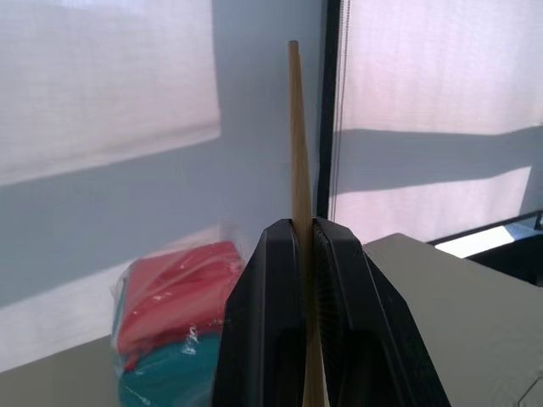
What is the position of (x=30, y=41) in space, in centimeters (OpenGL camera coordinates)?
(-37.2, 25.4, -51.5)

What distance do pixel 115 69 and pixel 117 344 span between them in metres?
0.457

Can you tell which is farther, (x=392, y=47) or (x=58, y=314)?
(x=392, y=47)

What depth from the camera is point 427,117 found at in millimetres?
1019

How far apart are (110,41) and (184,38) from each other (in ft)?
0.427

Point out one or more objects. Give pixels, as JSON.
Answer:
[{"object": "stick", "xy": [297, 153]}]

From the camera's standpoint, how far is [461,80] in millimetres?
1025

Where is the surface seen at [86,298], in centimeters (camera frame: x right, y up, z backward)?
(-36.4, -18.6, -66.0)

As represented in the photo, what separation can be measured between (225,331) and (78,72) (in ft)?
2.086

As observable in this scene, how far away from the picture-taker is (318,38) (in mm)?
779

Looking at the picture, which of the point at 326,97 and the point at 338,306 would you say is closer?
the point at 338,306

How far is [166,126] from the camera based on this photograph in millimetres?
659

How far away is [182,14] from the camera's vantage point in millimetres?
613

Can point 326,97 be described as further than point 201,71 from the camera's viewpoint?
Yes

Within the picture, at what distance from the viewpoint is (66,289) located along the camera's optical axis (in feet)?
2.083

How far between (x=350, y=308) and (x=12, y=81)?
25.70 inches

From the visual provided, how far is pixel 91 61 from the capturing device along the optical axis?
1.844 feet

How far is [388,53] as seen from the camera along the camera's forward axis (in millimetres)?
889
